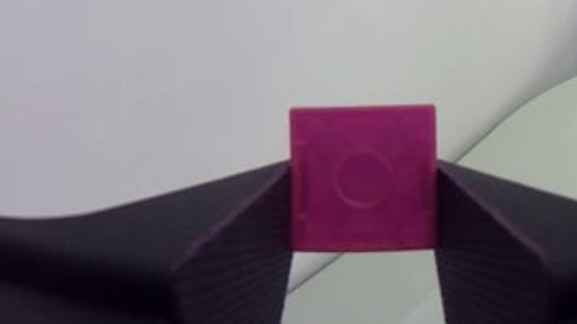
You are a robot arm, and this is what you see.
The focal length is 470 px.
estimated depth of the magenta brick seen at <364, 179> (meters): 0.100
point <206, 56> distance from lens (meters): 0.486
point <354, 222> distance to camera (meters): 0.102
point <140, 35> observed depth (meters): 0.442
